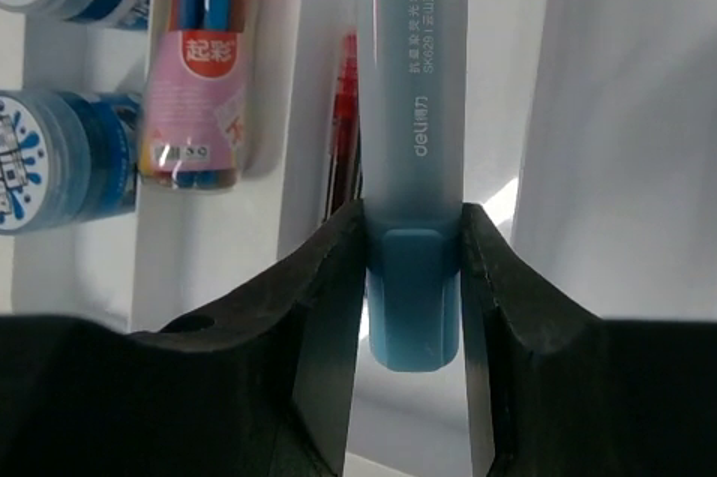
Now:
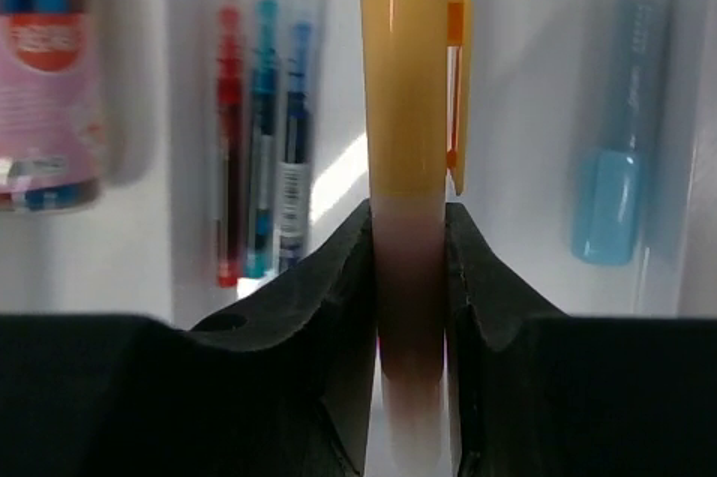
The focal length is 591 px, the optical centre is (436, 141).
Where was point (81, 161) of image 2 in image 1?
[223, 152]
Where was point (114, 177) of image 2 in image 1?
[248, 170]
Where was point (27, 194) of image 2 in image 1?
[178, 174]
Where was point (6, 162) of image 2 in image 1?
[168, 147]
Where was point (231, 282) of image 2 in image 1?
hidden
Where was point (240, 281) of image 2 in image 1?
hidden
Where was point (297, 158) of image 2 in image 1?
hidden
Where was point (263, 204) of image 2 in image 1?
hidden
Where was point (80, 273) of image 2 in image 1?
[213, 249]
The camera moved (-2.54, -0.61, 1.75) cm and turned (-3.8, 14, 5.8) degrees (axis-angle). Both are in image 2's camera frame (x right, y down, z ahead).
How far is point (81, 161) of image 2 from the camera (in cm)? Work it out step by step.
Match in image 1: (223, 152)
Lens distortion: small
With the camera's turn undone = (223, 152) rotated by (3.8, -14, -5.8) degrees = (41, 144)
Disparity in x = 41 - 81 = -40 px
Pixels from centre = 41 - 436 = -395 px
Depth = (focal length * move right - pixels from centre * move ahead) / disparity = (591 * (-2.54) - (-395) * 1.75) / (-40) = (-1501.14 - (-691.25)) / (-40) = -809.89 / (-40) = 20.2 cm
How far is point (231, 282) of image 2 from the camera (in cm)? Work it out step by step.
Match in image 1: hidden, so can't triangulate
Estimated depth: about 23.9 cm
